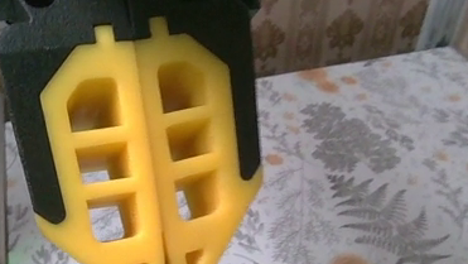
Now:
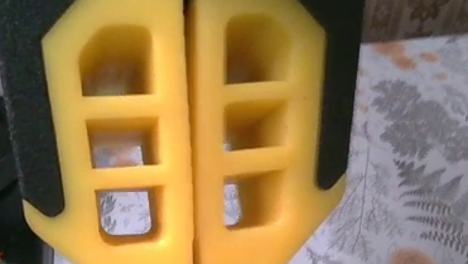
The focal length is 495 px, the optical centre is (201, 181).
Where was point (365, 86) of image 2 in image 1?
[293, 110]
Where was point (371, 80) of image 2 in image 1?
[299, 104]
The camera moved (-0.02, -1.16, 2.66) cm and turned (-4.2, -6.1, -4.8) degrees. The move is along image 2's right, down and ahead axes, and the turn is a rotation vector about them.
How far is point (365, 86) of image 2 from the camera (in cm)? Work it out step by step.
Match in image 1: (293, 110)
Lens distortion: small
Without the rotation = (293, 110) rotated by (4.2, 6.1, 4.8) degrees = (358, 81)
Parallax in x = 358 - 365 = -7 px, too small to triangulate
Estimated depth: about 62.5 cm
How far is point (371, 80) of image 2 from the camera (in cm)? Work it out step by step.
Match in image 1: (299, 104)
Lens distortion: small
Without the rotation = (299, 104) rotated by (4.2, 6.1, 4.8) degrees = (365, 75)
Parallax in x = 365 - 371 = -6 px, too small to triangulate
Estimated depth: about 63.3 cm
